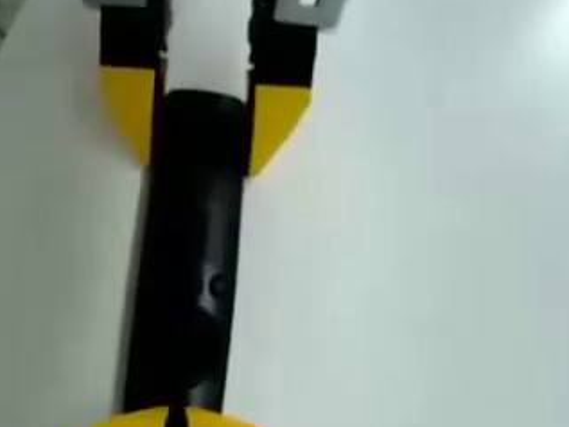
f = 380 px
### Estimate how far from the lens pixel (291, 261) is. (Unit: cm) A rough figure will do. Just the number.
16

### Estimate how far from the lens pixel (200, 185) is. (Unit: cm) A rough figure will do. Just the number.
14

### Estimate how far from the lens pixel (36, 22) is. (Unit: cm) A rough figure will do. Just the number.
16

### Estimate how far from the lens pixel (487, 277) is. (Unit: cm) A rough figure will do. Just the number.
19

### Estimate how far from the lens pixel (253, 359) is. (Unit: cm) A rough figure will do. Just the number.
15

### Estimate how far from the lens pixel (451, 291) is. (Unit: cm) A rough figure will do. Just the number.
18

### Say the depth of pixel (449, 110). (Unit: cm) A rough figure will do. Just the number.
22

